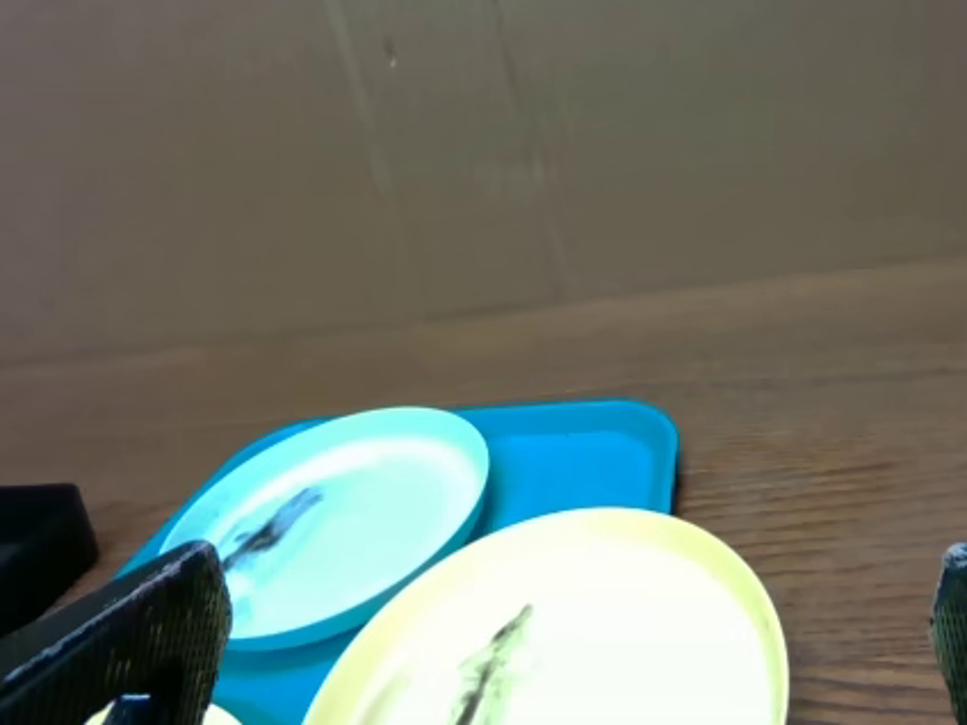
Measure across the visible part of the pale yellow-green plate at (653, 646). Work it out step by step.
True size: about 16.8 cm
Edges: (377, 616), (776, 616)
Apparent size = 776 - 377 = 399 px
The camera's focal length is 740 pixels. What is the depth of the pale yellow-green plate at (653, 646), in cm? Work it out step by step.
Depth = focal length * true size / apparent size = 740 * 16.8 / 399 = 31.2 cm
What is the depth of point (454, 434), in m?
0.46
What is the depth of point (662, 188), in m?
0.60
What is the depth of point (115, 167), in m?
0.70
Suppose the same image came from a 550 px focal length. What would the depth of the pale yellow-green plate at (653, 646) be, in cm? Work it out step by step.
Depth = focal length * true size / apparent size = 550 * 16.8 / 399 = 23.2 cm
